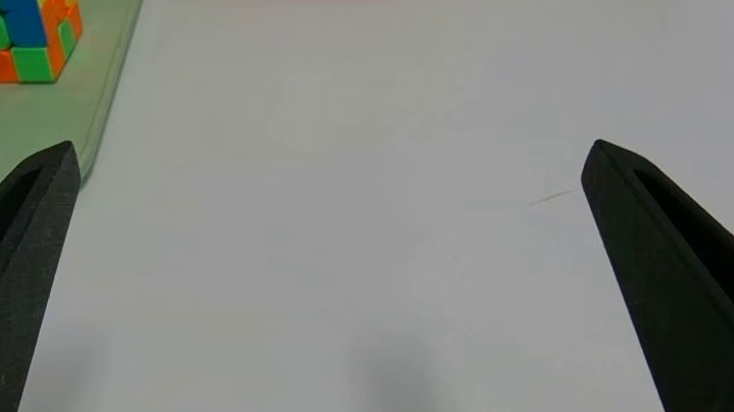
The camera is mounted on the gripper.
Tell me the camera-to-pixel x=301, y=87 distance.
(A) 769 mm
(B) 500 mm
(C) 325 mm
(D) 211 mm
C
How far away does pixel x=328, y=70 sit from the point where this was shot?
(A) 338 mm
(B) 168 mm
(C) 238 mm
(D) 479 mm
A
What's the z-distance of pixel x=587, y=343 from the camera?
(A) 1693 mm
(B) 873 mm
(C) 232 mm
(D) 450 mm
C
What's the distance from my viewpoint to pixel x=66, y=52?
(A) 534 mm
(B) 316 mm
B
